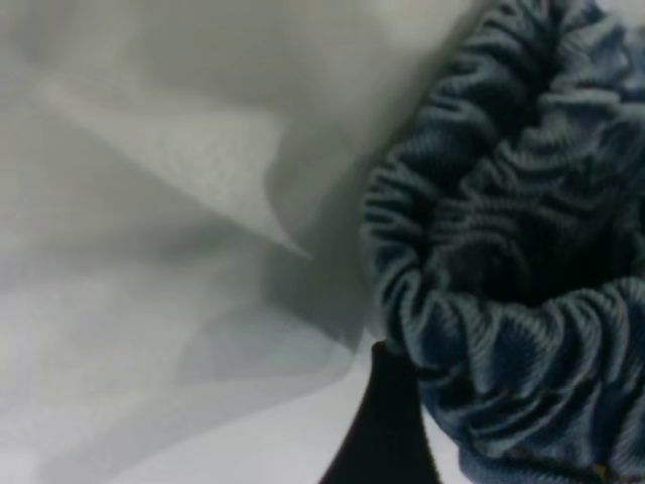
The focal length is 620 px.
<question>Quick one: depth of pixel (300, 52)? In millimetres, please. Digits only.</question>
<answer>136</answer>
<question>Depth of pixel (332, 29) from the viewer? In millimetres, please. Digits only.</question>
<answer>138</answer>
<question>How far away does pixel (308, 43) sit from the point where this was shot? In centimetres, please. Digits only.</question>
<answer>13.6</answer>
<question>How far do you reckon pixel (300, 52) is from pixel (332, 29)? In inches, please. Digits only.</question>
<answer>0.4</answer>
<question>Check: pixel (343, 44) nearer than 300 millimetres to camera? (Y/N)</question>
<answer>Y</answer>
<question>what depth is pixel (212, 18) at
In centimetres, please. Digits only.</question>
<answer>12.3</answer>
